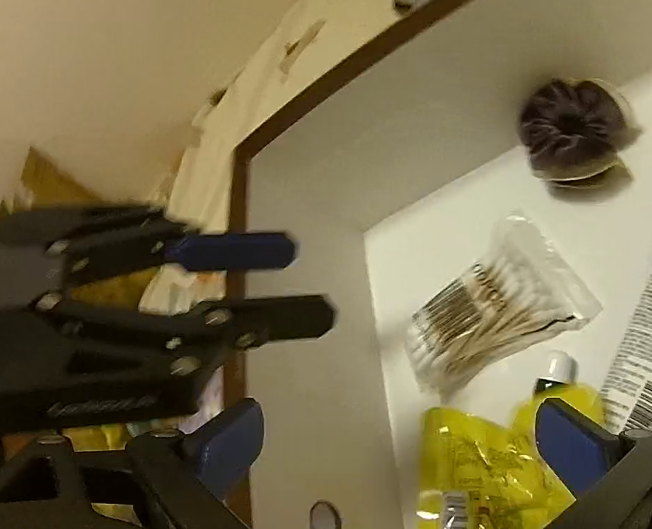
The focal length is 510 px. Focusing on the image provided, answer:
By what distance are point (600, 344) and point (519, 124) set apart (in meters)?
0.121

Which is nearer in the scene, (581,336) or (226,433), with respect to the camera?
(226,433)

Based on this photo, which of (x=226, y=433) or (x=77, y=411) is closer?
(x=226, y=433)

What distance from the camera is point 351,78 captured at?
0.823 ft

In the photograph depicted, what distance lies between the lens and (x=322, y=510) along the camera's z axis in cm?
21.5

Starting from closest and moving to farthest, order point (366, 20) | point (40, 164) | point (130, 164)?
point (366, 20), point (40, 164), point (130, 164)

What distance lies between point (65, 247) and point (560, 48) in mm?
252

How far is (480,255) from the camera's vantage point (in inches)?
9.76

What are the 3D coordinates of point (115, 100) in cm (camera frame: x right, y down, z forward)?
(-60.9, -46.5, 134.5)

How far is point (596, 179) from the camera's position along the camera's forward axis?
24.0 cm

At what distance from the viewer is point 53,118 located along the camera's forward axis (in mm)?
1289

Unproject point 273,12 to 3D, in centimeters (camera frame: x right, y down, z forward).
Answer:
(-17.1, -72.9, 137.9)

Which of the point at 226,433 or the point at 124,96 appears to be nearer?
the point at 226,433

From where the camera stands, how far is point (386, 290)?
317mm

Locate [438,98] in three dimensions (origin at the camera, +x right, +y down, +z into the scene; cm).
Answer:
(5.8, -8.8, 26.1)

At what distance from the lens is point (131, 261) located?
8.67 inches

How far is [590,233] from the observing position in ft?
0.765

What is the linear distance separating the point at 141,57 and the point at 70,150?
33.6 cm

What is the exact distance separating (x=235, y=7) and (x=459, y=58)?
1300 millimetres

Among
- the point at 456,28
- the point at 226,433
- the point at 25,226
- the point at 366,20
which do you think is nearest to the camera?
the point at 226,433

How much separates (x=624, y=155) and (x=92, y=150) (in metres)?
1.462

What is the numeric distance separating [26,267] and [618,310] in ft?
0.824

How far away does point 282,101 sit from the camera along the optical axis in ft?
3.849
